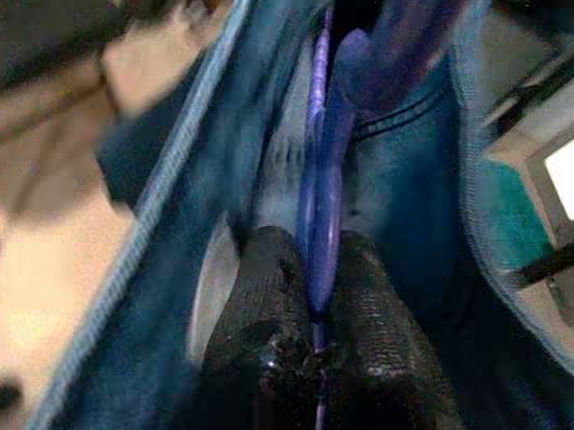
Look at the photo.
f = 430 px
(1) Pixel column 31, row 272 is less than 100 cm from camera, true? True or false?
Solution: true
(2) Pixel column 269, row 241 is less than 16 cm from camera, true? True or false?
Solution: true
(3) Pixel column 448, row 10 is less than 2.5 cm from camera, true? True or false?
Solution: false
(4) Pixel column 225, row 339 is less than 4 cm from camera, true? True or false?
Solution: false
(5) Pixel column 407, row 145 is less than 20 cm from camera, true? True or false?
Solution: true
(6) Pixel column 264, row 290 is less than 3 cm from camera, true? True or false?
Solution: false
